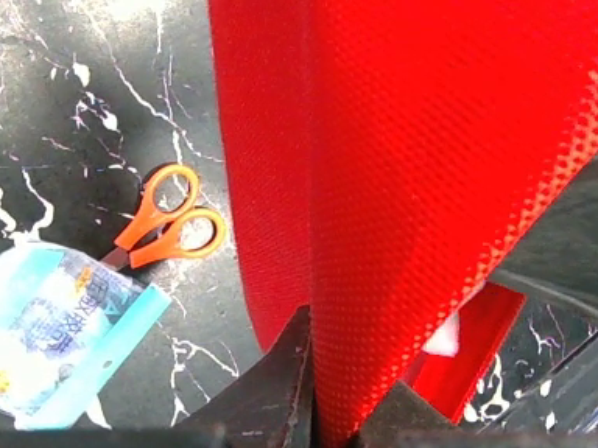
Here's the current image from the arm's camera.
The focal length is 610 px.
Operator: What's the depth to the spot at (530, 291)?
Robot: 116 mm
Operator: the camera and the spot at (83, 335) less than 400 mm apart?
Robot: Yes
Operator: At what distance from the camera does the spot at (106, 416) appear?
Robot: 282 mm
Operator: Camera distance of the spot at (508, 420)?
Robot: 423 mm
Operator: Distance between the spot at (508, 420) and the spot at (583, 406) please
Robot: 86 mm
